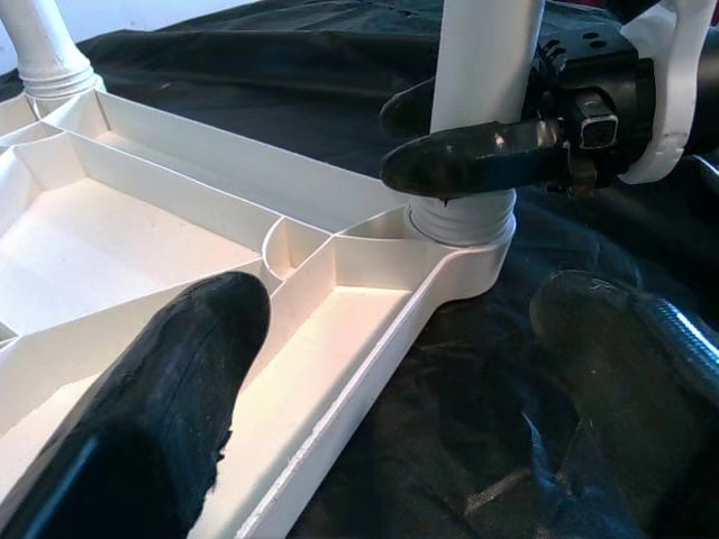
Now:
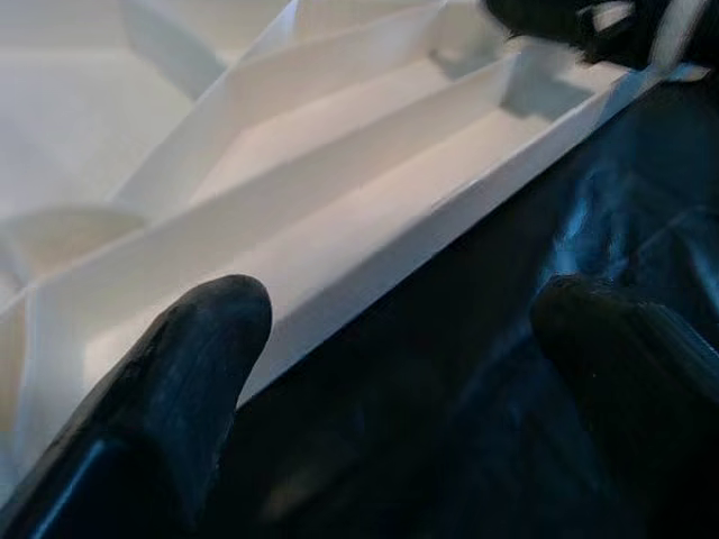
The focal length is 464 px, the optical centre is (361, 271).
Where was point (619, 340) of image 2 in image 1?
on the gripper
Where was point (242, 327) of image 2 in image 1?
on the gripper
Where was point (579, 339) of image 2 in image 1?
on the gripper
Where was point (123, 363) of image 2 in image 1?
on the gripper
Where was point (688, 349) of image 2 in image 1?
on the gripper
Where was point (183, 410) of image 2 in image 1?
on the gripper
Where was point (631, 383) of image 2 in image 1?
on the gripper
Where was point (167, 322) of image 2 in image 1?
on the gripper
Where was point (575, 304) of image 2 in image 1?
on the gripper
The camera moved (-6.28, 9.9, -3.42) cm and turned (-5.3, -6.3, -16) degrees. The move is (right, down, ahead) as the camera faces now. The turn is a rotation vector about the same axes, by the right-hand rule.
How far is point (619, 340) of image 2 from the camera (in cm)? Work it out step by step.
Same point in image 1: it moves with the camera, so can't triangulate
Depth: about 7.5 cm
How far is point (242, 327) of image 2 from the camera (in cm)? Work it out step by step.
Same point in image 1: it moves with the camera, so can't triangulate
Depth: about 8.5 cm
